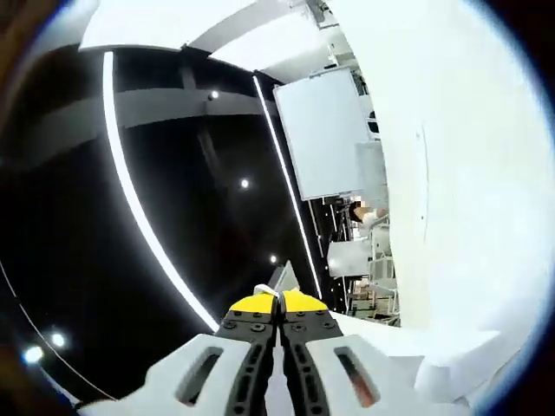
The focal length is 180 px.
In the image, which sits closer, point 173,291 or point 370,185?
point 370,185

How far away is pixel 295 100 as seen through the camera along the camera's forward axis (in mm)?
1160

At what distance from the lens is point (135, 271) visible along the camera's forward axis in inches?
58.80

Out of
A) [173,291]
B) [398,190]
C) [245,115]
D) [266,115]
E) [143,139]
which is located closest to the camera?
[398,190]

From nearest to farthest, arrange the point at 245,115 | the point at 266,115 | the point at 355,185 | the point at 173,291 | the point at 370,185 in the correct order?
the point at 370,185 → the point at 355,185 → the point at 173,291 → the point at 245,115 → the point at 266,115

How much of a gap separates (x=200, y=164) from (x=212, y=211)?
0.719m

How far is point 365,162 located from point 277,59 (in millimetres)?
3957

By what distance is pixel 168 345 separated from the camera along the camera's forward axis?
153.7 centimetres

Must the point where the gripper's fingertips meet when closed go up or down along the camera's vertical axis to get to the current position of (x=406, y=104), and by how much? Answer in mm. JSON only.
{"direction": "up", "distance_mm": 296}

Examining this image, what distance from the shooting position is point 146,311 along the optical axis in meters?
1.476

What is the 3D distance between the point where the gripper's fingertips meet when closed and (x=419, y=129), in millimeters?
380

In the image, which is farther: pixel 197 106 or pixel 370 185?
pixel 197 106

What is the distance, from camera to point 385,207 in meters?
1.028

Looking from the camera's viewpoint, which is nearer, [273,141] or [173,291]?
[173,291]

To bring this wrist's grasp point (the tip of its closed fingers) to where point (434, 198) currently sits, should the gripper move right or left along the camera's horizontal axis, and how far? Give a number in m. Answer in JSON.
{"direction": "right", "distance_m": 0.296}

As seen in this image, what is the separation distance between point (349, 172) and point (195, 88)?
2720 mm

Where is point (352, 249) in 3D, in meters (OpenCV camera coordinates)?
(2.870, 1.490, 6.507)

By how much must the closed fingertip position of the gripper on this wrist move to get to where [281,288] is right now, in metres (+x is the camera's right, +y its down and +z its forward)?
(0.058, 1.423, 3.128)

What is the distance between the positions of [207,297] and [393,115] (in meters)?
2.742

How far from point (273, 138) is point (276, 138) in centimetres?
6.6

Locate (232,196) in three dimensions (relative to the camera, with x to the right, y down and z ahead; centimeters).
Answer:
(-73.2, -23.1, 292.0)

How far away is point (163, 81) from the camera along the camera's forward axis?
5.648 feet

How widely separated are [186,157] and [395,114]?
2.436m

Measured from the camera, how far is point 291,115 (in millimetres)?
1215

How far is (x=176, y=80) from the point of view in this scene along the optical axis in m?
1.913

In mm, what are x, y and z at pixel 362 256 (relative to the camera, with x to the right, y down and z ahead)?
(3214, 1759, 6222)

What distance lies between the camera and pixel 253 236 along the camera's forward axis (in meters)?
3.236
